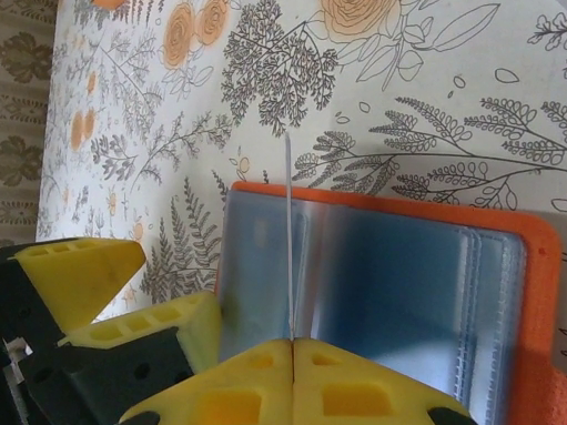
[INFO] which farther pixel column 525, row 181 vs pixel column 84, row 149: pixel column 84, row 149
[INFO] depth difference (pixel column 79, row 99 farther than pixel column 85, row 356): 28.4 cm
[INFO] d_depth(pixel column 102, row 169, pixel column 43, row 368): 22.1 cm
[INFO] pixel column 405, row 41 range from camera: 13.7 cm
